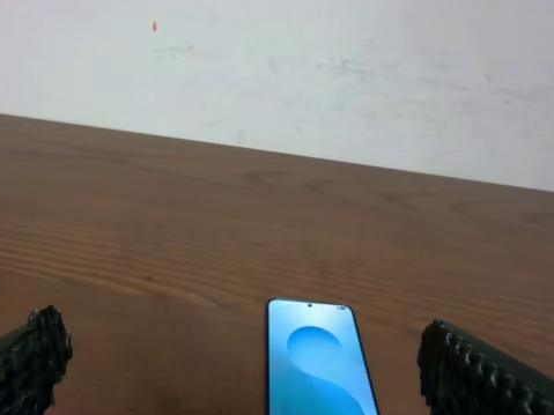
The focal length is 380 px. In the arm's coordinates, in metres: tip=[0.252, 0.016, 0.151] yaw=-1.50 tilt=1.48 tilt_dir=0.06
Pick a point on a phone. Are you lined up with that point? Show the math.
Phone: pixel (318, 385)
Spot straight below the gripper: below the picture
Error right in the picture ≈ 0.071 m
Error up in the picture ≈ 0.093 m
Picture right, in the arm's axes = (cos(yaw), sin(yaw)) = (cos(-1.50), sin(-1.50)) = (0.071, -0.997)
Picture up, in the arm's axes = (-sin(yaw), cos(yaw)) = (0.997, 0.071)
Move = error right × picture right + error up × picture up = 0.071 × (0.071, -0.997) + 0.093 × (0.997, 0.071) = (0.098, -0.064) m
New position = tip + move = (0.252, 0.016) + (0.098, -0.064) = (0.350, -0.048) m
Distance to move = √(0.098² + (-0.064)²) = 0.117 m
Lined up (within 0.02 m)? 0.117 ≥ 0.02, so no
